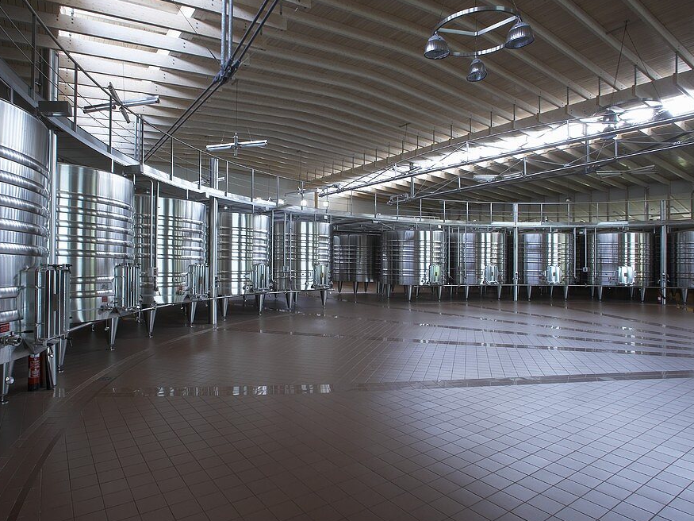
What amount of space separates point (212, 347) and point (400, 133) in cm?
1495

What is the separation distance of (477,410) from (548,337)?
6.63m

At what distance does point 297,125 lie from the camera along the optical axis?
64.4 ft

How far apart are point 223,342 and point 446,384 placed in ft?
16.7

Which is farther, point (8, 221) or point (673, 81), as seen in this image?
point (673, 81)

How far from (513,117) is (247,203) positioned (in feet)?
35.2

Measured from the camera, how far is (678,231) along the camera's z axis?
2309 centimetres

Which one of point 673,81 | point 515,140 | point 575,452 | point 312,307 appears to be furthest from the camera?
point 515,140

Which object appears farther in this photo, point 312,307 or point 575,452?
point 312,307

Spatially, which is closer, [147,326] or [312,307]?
[147,326]

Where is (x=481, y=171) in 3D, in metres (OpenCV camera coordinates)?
(7.99, -5.38, 27.58)

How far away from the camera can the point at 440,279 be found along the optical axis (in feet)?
73.2

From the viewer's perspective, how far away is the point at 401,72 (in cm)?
1431

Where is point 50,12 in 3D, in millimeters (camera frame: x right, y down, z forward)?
(-7167, -5989, 10249)

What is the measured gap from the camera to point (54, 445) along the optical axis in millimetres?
4106

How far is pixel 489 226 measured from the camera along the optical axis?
23.9 m

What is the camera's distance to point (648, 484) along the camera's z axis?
386 centimetres

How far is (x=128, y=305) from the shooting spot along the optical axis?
8.78 m

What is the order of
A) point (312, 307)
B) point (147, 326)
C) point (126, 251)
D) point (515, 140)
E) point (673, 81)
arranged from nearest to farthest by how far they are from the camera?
point (126, 251)
point (147, 326)
point (673, 81)
point (312, 307)
point (515, 140)

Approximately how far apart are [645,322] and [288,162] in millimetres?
19102

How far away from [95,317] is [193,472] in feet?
16.3

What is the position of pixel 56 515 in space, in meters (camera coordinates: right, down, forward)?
(-2.06, 1.80, 3.00)

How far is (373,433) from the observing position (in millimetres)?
4729
